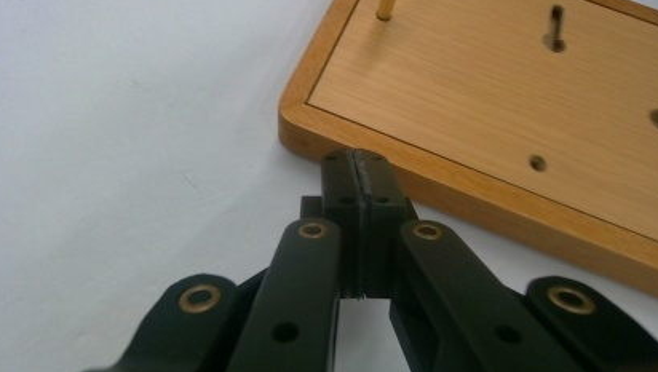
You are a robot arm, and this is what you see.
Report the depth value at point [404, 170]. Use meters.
0.113
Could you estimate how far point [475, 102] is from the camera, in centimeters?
12.6
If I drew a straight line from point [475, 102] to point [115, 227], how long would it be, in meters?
0.131
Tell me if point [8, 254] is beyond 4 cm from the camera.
Yes.
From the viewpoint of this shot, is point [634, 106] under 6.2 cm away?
No.
